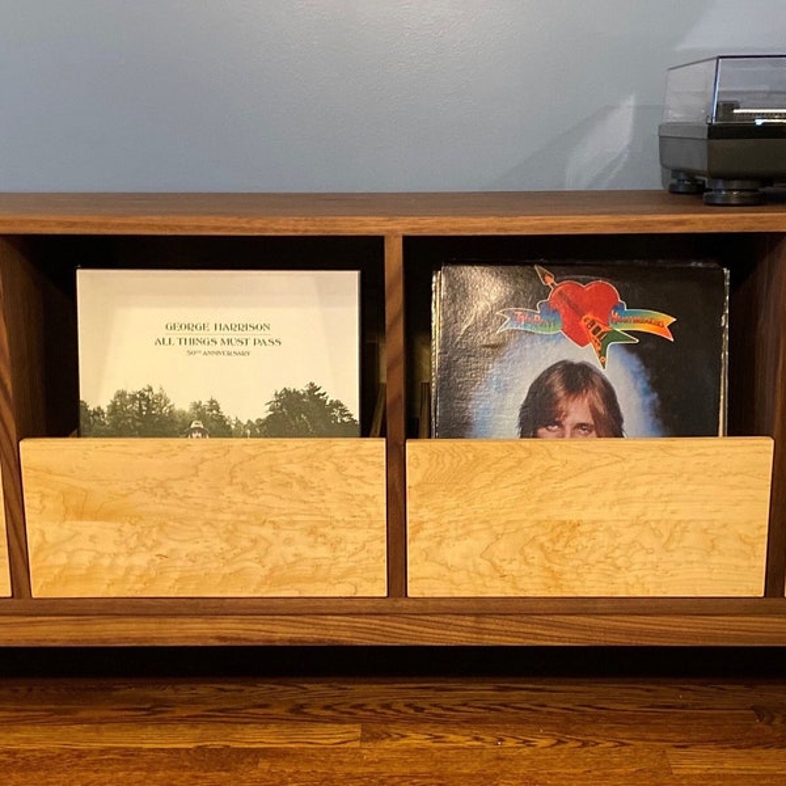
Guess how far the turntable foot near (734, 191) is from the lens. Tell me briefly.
Its depth is about 1.79m.
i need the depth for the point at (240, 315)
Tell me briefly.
Roughly 1.83m.
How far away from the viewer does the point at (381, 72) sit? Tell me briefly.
About 2.06m from the camera.
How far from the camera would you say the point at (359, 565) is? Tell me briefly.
I'd estimate 1.82m.
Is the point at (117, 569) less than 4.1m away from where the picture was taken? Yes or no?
Yes.
